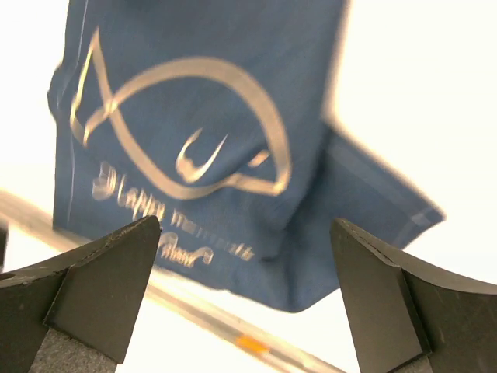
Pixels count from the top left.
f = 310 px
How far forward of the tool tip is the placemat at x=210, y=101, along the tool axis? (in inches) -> Looks like 5.9in.
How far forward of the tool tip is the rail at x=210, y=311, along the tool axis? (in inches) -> Looks like 1.3in.
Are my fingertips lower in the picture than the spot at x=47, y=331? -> No.
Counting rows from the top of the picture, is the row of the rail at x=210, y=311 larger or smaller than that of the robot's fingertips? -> The row number is larger for the rail at x=210, y=311.
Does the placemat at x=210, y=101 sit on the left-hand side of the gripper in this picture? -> Yes
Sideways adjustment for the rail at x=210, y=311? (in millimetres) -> 47mm left or so.
